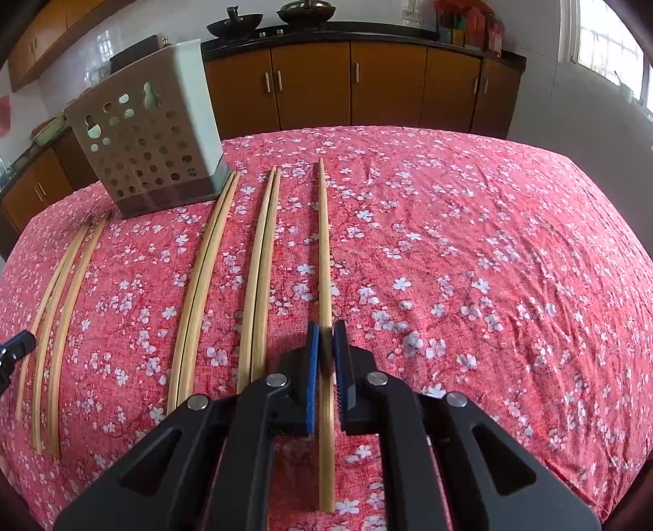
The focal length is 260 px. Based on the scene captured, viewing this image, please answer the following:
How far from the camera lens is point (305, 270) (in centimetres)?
16.0

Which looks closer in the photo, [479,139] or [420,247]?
[420,247]

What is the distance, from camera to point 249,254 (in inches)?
6.71

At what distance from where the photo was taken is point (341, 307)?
14.3cm

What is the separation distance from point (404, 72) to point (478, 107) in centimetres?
57.5

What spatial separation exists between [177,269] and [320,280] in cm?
10.6

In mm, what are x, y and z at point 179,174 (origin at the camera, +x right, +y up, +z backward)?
(-130, 80, -191)

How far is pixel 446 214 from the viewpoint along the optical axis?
0.636 ft

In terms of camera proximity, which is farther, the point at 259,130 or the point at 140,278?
the point at 259,130

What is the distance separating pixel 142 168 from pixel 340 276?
0.655 ft

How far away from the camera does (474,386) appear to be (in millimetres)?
107

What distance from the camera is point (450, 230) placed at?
18.1 centimetres

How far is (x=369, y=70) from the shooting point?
1012mm

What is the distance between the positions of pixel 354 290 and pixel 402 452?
109 millimetres

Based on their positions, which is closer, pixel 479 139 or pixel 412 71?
pixel 479 139

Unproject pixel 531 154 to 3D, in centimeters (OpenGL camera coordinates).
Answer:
(35.1, 19.0, -30.1)

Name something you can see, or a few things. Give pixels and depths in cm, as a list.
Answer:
- red flowered tablecloth (471, 253): 16.4 cm
- perforated metal utensil holder (152, 136): 15.4 cm

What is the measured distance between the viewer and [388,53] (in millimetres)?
938
